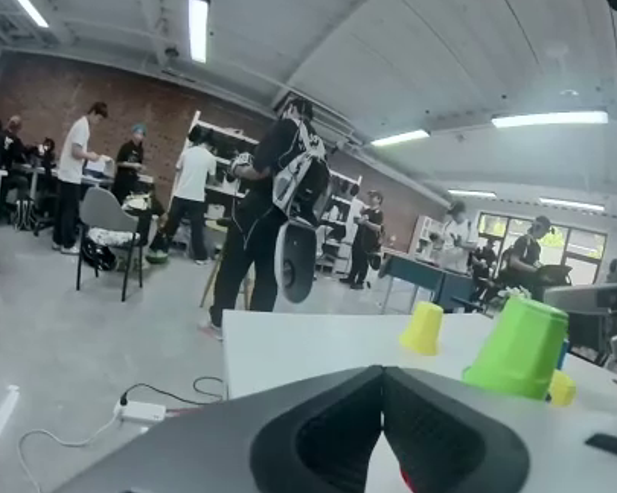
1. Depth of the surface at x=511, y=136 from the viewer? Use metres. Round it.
approximately 2.22 m
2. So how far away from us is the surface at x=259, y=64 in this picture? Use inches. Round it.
approximately 119 in
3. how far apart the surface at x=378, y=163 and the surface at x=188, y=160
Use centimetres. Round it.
approximately 340 cm
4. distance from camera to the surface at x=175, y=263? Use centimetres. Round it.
approximately 287 cm
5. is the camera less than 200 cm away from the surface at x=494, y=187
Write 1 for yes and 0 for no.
0
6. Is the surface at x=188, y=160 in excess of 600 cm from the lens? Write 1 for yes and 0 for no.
0
